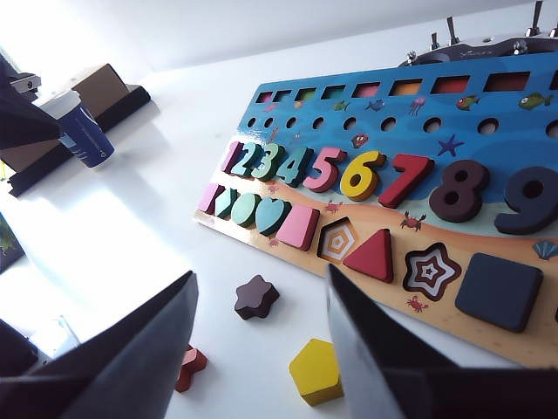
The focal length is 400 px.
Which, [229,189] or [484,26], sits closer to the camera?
[229,189]

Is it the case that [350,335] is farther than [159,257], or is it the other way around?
[159,257]

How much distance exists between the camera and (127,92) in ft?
3.330

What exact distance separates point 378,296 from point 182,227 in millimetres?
277

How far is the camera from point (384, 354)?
0.071 metres

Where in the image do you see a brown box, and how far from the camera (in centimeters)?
(100, 87), 98.2 centimeters

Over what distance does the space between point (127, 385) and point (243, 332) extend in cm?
23.7

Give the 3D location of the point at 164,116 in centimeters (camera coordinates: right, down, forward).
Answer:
(-24.9, -19.1, 82.7)

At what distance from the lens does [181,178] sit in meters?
0.570

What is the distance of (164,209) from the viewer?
20.61 inches

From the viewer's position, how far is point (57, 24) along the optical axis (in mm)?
1294

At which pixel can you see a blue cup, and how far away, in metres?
(84, 133), 0.746 metres

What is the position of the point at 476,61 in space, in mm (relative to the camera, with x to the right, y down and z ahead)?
(150, -114, 311)

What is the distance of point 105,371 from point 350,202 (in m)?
0.267

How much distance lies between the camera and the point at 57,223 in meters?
0.653

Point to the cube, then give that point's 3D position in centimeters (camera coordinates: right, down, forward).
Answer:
[499, 291], at (11.8, 4.6, 21.9)

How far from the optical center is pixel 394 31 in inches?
24.29

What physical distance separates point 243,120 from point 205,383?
315 mm

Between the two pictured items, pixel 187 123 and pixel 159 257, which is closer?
pixel 159 257

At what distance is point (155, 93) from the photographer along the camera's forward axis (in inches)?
39.07
